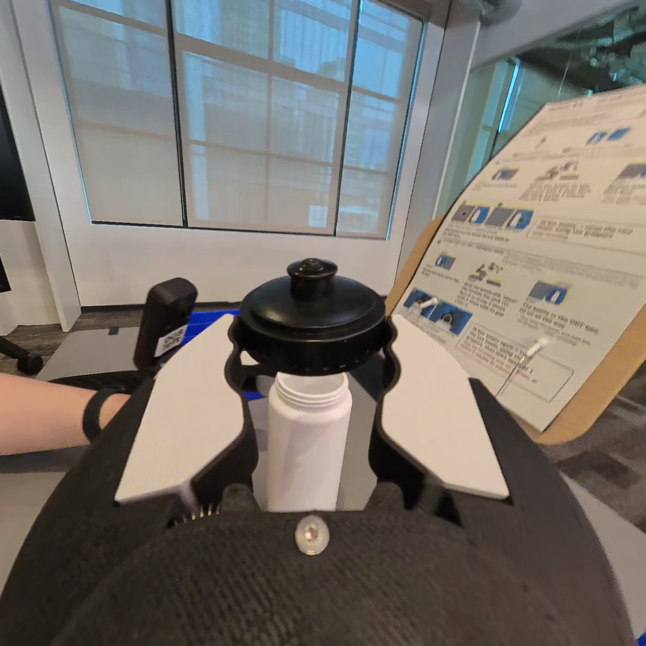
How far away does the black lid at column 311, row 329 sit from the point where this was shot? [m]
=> 0.11
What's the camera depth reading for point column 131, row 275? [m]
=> 2.57
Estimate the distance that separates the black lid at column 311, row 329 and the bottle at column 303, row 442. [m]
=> 0.15
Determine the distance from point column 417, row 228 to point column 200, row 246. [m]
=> 2.38
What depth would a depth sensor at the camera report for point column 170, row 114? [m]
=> 2.36
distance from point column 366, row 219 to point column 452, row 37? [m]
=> 1.77
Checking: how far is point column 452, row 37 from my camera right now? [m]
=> 2.88
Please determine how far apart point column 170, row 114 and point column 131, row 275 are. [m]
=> 1.35
